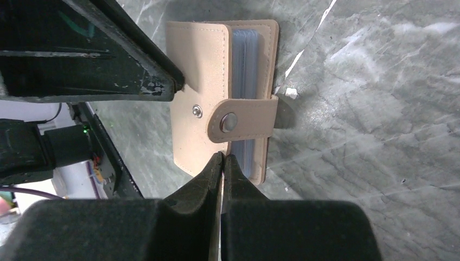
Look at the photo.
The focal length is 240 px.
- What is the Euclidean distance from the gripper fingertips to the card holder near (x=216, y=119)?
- 4.6cm.
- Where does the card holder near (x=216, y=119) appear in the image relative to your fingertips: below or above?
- Above.
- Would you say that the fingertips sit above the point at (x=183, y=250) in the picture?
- Yes.
